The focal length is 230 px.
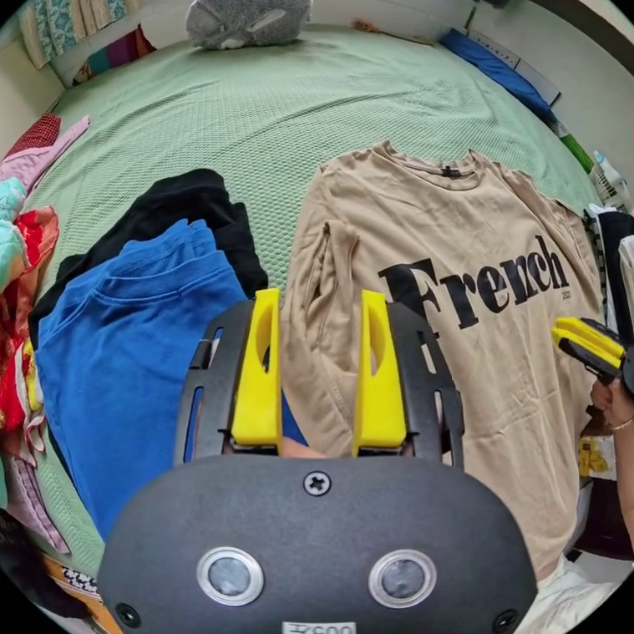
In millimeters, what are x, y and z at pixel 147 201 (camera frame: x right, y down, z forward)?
(-199, -131, 209)

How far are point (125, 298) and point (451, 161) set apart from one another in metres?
0.522

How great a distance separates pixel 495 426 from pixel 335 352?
0.816 feet

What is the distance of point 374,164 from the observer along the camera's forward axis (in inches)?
12.19

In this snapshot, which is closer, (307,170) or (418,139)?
(307,170)

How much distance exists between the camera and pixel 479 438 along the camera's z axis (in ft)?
0.777

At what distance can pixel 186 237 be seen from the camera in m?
0.184

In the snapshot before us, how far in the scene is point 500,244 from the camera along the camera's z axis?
0.297 metres

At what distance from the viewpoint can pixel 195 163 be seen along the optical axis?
28.8 centimetres

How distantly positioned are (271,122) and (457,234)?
1.179 ft

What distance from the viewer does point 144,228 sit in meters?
0.210

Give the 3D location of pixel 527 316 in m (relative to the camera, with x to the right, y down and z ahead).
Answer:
(0.325, 0.003, 0.273)

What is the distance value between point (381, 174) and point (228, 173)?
227 mm

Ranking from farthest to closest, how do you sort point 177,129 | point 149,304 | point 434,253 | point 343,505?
1. point 177,129
2. point 434,253
3. point 149,304
4. point 343,505

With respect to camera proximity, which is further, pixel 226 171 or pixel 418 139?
pixel 418 139

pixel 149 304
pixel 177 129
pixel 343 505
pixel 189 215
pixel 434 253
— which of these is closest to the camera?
pixel 343 505

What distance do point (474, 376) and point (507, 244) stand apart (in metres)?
0.231

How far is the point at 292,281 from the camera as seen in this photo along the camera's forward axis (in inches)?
9.92

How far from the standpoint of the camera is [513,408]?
0.806ft

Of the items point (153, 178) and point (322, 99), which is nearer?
point (153, 178)

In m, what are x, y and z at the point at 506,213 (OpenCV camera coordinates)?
(0.346, -0.184, 0.314)

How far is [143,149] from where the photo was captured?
0.304 m

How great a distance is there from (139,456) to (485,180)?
2.089 feet
